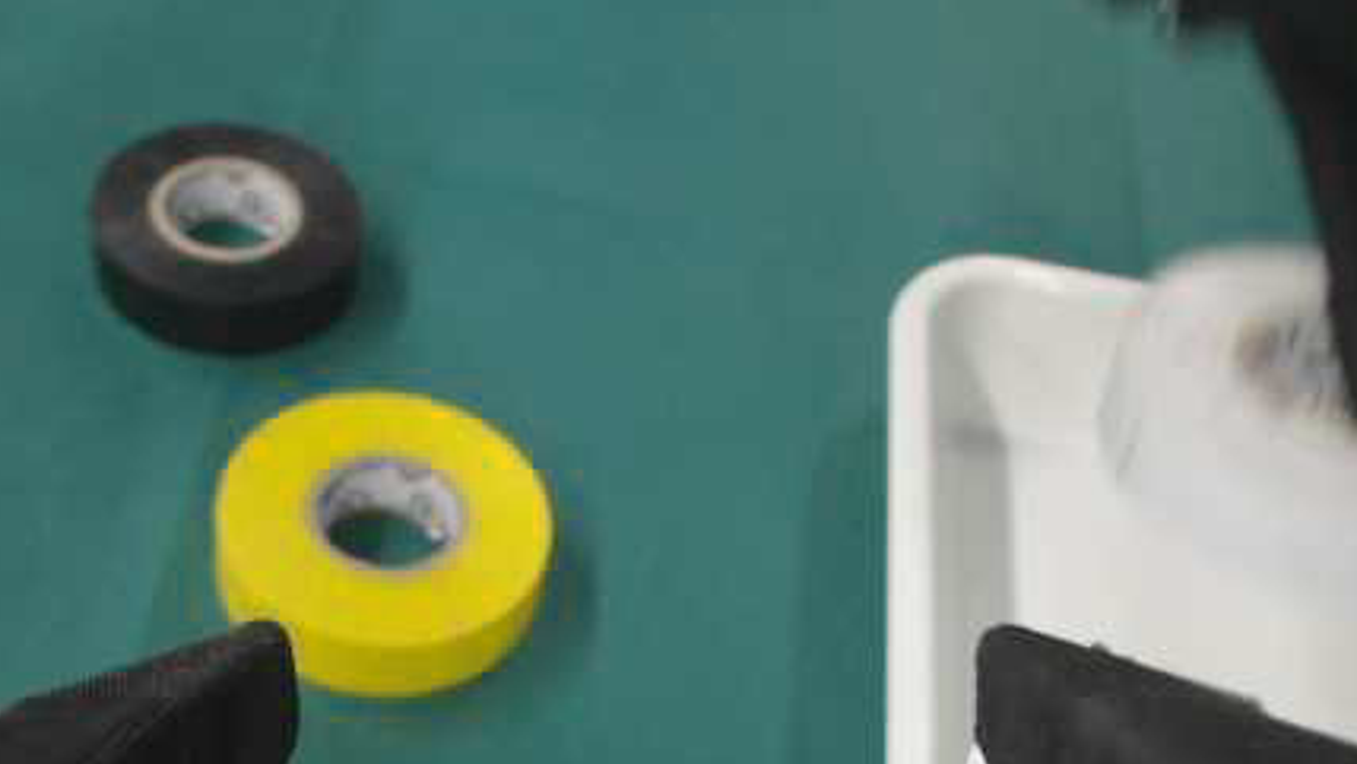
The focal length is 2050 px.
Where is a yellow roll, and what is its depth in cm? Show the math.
Position in the image: (378, 632)
Edges: (217, 545), (550, 545)
Apparent size = 550 − 217 = 333 px
Real size ≈ 7.3 cm
Distance = focal length × real size / apparent size = 2050 × 7.3 / 333 = 44.9 cm
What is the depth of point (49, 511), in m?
0.47
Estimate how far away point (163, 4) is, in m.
0.59
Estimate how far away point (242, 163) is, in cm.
52.6
